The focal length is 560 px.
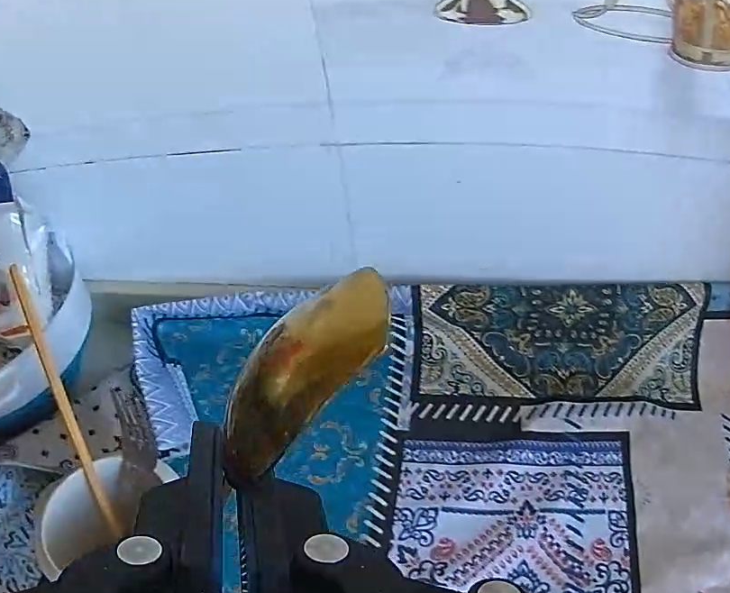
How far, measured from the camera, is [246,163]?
37.5cm

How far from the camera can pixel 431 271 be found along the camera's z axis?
0.422 meters

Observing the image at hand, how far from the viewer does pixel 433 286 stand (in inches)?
16.23

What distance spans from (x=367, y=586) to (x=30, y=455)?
38.0cm

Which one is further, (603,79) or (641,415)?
(641,415)

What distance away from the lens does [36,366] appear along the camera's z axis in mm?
350

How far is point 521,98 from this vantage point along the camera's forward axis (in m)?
0.318

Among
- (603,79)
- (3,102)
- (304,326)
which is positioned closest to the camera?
(304,326)

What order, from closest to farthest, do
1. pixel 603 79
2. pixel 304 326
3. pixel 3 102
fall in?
pixel 304 326 < pixel 603 79 < pixel 3 102

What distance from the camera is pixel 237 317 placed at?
0.459m

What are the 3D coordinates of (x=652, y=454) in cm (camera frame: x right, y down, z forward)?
(21.9, 11.1, 36.2)

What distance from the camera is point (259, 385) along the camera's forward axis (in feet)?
0.329

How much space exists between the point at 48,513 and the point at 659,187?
1.432 ft

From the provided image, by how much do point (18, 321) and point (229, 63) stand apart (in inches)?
9.29

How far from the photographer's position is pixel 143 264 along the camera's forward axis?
1.496ft

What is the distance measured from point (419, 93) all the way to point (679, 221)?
21.0cm

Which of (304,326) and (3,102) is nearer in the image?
(304,326)

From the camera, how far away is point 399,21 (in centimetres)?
29.5

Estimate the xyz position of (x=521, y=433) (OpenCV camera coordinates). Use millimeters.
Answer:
(117, 96, 386)

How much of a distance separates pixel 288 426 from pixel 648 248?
364 mm

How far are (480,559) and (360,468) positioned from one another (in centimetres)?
10.8

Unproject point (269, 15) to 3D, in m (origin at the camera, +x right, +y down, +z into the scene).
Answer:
(-0.048, -0.167, 0.298)

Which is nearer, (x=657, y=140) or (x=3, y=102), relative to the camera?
(x=657, y=140)
